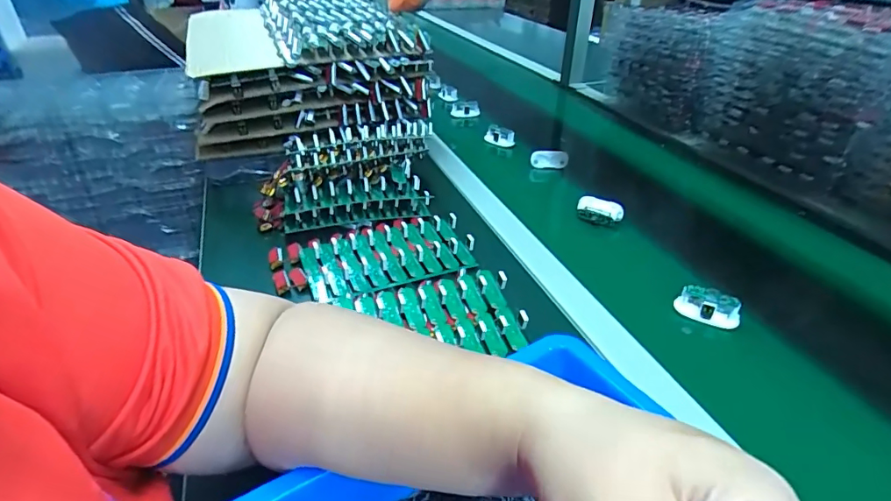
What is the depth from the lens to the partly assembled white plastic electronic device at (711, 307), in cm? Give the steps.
Edges: (673, 300), (740, 320)
Real size across the view ≈ 7.0 cm
Size in the image = √((740 − 673)² + (320 − 300)²) = 70 px
Focal length ≈ 490 px
Depth = focal length × real size / size in the image = 490 × 7.0 / 70 = 49.0 cm
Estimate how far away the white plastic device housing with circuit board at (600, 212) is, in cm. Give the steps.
Edges: (576, 206), (623, 218)
Real size across the view ≈ 6.5 cm
Size in the image = √((623 − 576)² + (218 − 206)²) = 49 px
Depth = focal length × real size / size in the image = 490 × 6.5 / 49 = 65.0 cm
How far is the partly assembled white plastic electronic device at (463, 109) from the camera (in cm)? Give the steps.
Edges: (450, 111), (480, 111)
Real size across the view ≈ 6.2 cm
Size in the image = 480 − 450 = 30 px
Depth = focal length × real size / size in the image = 490 × 6.2 / 30 = 101.3 cm
